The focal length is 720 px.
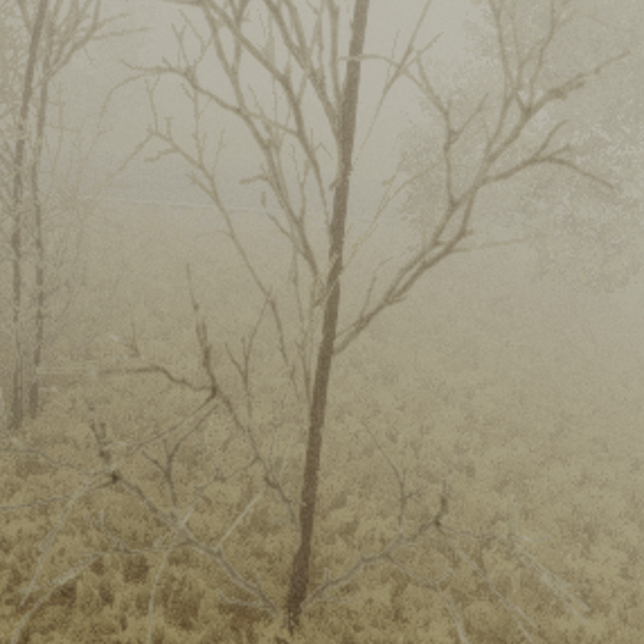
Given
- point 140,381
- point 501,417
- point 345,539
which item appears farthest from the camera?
point 501,417

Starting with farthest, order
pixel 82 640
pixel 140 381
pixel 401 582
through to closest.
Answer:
pixel 140 381 > pixel 401 582 > pixel 82 640

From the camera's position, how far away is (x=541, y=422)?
13.6 meters

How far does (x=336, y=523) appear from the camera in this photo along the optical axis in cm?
1061

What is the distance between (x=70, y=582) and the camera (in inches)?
368

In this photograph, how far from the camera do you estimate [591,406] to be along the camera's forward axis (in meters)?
14.3

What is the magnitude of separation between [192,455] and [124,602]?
2962 mm

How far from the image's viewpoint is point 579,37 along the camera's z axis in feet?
47.8

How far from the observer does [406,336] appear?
1707 centimetres

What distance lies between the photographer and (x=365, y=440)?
1282 cm

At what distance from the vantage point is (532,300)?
63.9 ft

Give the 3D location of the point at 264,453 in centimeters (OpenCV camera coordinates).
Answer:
(-82, 208, 1197)

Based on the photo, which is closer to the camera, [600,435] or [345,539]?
[345,539]

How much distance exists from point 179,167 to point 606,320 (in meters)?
17.7

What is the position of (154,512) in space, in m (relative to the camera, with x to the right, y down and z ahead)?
(-1.51, 1.77, 7.24)

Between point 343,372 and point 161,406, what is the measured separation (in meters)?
4.27

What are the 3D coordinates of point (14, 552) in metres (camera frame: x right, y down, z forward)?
(-3.62, 2.76, 9.60)

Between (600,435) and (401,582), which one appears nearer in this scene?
(401,582)

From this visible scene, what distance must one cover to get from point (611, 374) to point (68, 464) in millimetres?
12946

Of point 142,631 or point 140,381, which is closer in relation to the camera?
point 142,631

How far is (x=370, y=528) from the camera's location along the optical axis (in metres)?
10.3

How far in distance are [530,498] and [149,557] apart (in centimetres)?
605

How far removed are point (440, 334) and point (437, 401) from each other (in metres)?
3.05
